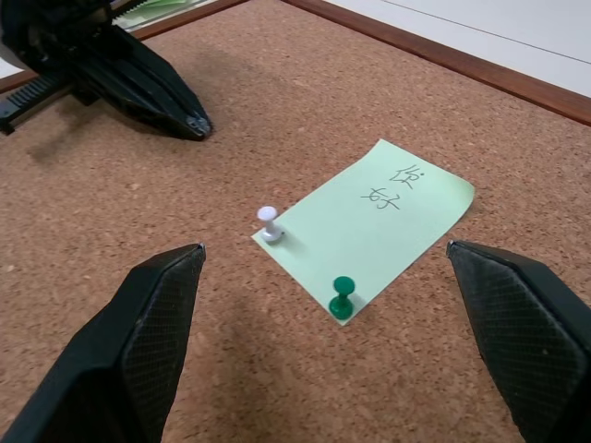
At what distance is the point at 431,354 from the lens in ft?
0.353

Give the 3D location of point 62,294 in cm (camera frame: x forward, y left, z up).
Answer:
(13.6, 8.7, -2.8)

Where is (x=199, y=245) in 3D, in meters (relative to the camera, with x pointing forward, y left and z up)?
(0.101, 0.025, -0.007)

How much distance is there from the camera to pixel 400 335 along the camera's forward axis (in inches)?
4.42

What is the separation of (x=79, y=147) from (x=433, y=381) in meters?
0.204

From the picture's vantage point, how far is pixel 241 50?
0.251m

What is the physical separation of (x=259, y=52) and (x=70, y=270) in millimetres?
183

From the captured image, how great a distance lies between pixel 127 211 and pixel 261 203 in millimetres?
60

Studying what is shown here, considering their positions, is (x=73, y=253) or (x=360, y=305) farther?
(x=73, y=253)

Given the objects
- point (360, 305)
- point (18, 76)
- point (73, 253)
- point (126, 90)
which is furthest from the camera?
point (18, 76)

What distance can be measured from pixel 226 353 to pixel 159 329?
48 millimetres

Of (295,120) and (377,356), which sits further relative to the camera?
(295,120)

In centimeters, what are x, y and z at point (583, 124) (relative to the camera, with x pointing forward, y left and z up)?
(16.6, -13.6, 4.6)

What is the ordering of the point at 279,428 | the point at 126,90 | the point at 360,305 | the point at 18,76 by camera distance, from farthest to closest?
the point at 18,76
the point at 126,90
the point at 360,305
the point at 279,428

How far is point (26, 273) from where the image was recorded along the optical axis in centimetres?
14.5

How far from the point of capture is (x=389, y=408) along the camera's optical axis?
100 mm

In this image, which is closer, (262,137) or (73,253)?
(73,253)

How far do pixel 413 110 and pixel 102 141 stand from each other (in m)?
0.169

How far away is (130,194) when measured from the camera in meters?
0.167

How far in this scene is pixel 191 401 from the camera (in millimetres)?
106

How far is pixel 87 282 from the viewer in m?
0.138

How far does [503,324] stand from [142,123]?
7.39 inches

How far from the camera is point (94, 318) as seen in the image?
0.214 ft
